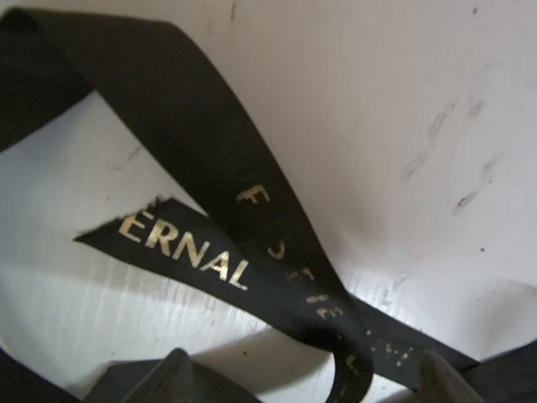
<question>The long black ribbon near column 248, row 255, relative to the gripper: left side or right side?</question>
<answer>Left</answer>
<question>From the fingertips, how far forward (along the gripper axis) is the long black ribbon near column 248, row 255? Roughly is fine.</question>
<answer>2 cm</answer>
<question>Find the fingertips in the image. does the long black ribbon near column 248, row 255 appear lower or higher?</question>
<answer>Higher</answer>
